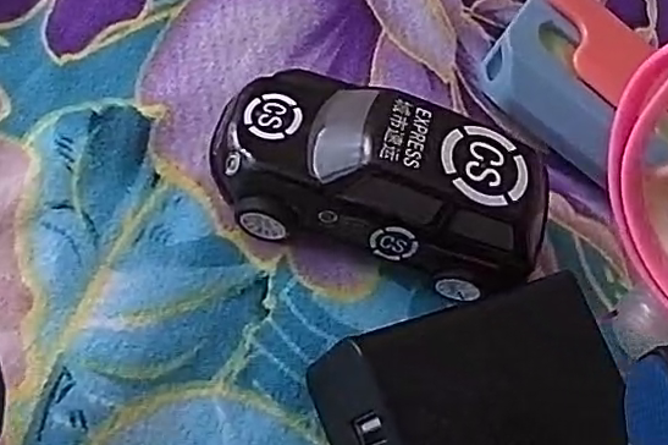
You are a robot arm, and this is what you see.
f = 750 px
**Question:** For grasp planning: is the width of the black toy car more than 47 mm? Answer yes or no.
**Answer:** No.

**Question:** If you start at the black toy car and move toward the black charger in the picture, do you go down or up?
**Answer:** Down.

